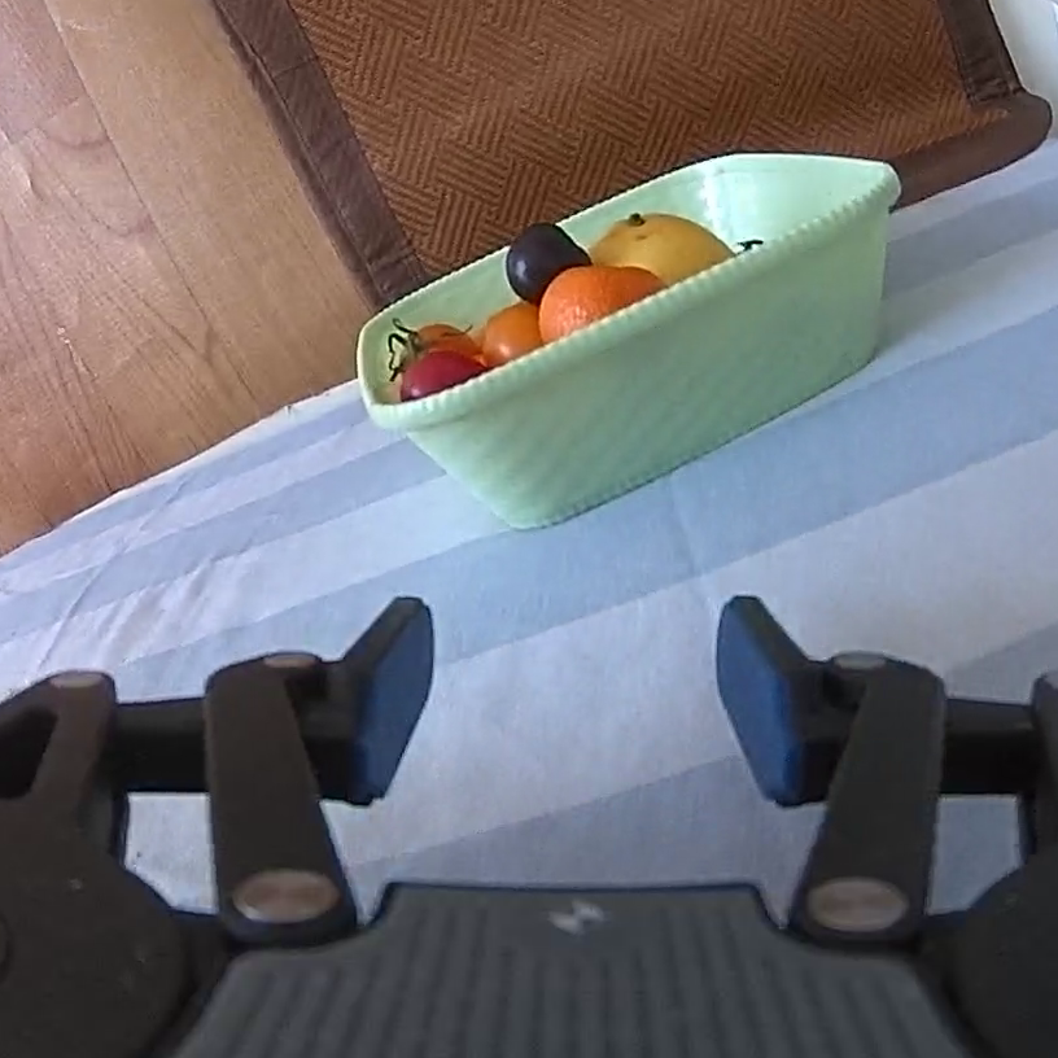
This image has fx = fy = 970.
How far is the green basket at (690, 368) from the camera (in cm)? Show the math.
Real size ≈ 14.8 cm
Edges: (415, 442), (886, 216)
Size in the image = √((886 - 415)² + (442 - 216)²) = 522 px
Depth = focal length × real size / size in the image = 970 × 14.8 / 522 = 27.5 cm
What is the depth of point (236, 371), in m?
0.551
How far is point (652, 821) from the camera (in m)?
0.164
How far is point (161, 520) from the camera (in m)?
0.472
